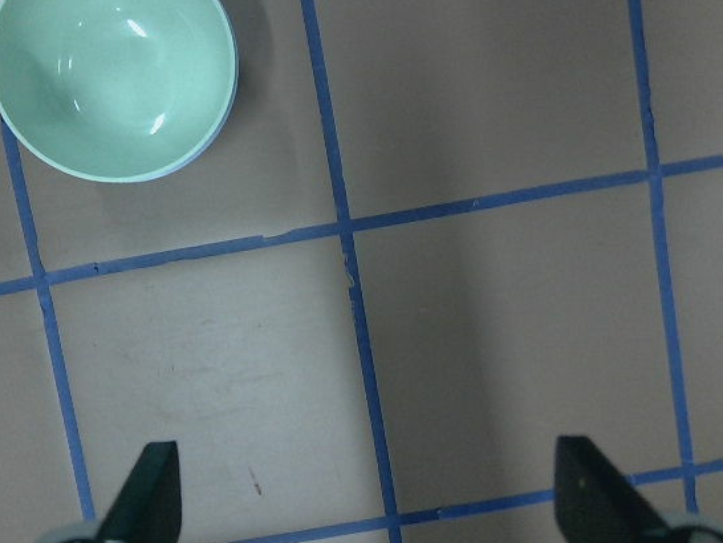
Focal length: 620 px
the green bowl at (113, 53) up/down offset (gripper frame): Up: 6.1 inches.
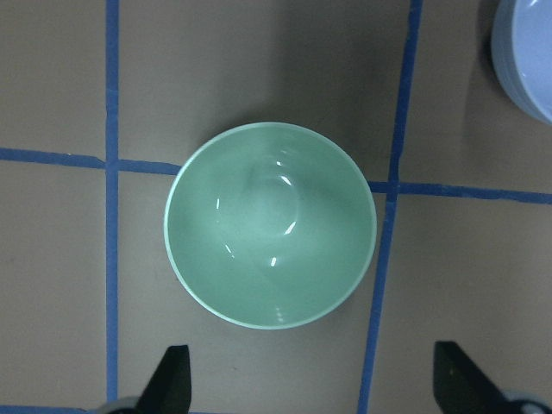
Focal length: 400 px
the green bowl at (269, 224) up/down offset (gripper frame): Up: 0.9 inches.
